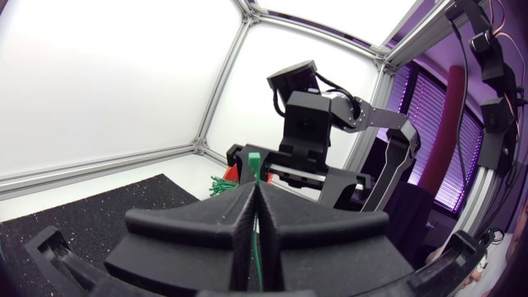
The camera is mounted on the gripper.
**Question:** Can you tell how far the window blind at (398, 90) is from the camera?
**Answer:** approximately 203.5 cm

